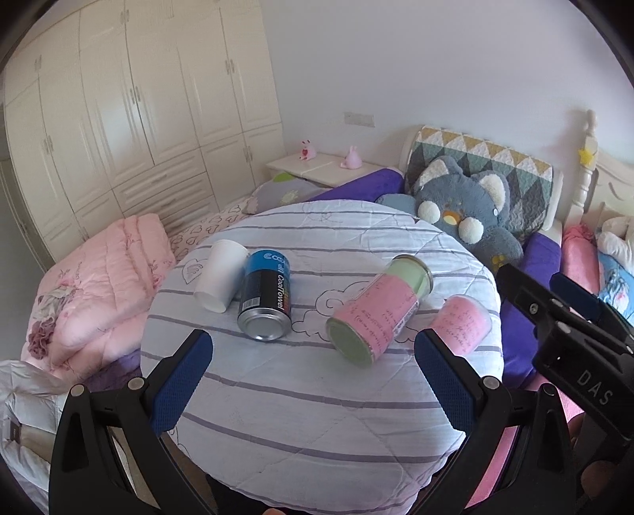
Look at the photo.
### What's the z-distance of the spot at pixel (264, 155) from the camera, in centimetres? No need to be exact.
207

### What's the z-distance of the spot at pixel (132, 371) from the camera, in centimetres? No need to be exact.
67

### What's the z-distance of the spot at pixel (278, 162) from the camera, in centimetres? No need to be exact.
176

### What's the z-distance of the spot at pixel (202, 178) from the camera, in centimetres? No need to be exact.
182

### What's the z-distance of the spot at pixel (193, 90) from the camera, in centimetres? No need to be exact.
140

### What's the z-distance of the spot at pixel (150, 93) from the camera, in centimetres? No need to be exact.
121

